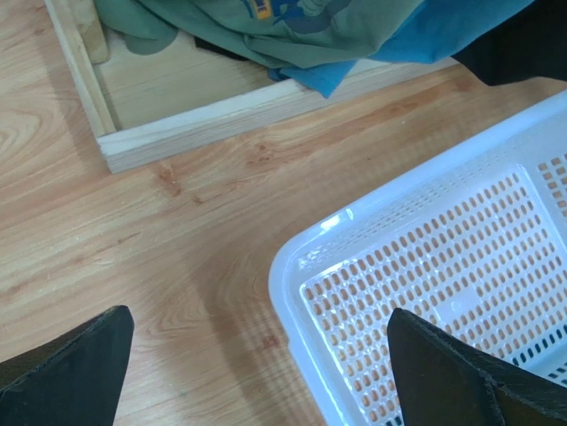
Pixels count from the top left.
camera-frame move from the white basket at (535, 241) to the teal garment at (285, 33): 25.7 cm left, 16.4 cm up and 9.0 cm back
As seen in the photo, from the blue fabric at (443, 26) the gripper is off to the left.
In this shot, the vertical image direction of the white basket at (535, 241) with respect to the blue fabric at (443, 26) is down.
